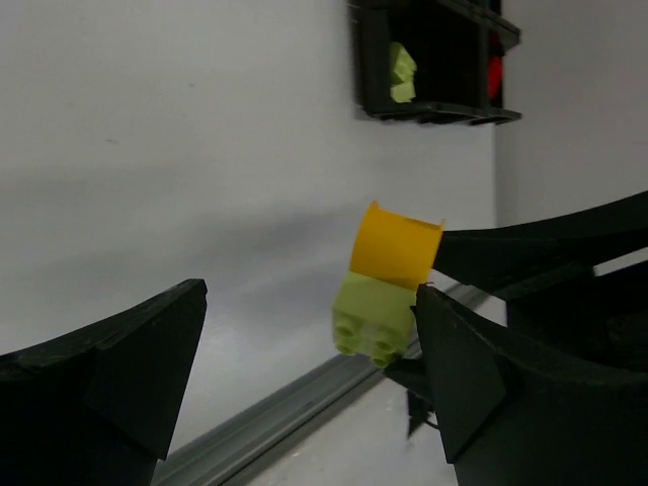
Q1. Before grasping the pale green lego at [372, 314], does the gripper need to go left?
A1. No.

